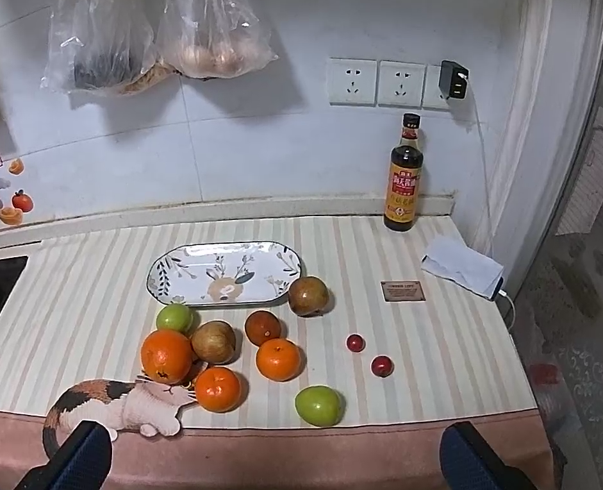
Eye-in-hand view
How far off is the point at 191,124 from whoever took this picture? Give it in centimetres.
70.0 cm

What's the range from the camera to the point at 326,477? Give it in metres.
0.424 m

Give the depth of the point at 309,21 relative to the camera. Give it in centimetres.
59.0 cm

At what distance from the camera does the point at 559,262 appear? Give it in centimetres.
64.2 cm

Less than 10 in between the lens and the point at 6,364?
no

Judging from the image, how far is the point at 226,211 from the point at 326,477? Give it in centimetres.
56.1 cm

